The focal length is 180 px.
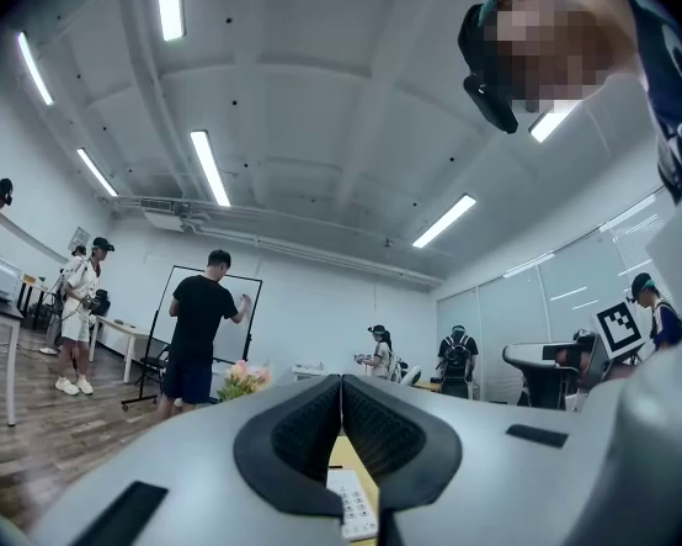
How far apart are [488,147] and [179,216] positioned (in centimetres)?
537.5

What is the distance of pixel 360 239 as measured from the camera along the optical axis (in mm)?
4238

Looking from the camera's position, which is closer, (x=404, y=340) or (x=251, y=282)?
(x=251, y=282)

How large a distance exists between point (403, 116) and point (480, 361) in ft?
12.48

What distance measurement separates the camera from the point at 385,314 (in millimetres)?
3752

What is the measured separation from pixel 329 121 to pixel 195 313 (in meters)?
2.78

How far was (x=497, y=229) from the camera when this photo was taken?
2678mm

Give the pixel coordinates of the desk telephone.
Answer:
(355, 508)

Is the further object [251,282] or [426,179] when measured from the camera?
[426,179]

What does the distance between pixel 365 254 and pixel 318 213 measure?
137.3 centimetres

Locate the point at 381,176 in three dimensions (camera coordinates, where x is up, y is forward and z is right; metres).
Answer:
(1.626, 2.941, 0.670)

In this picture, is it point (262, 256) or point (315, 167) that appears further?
point (262, 256)

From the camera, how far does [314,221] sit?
288.4 cm

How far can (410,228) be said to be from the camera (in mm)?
3961

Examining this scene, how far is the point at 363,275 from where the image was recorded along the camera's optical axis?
4033 mm

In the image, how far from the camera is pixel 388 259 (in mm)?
4264

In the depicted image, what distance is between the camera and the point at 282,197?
3599 millimetres

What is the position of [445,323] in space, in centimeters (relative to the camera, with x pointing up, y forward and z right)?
(-102.4, 347.2, 215.8)
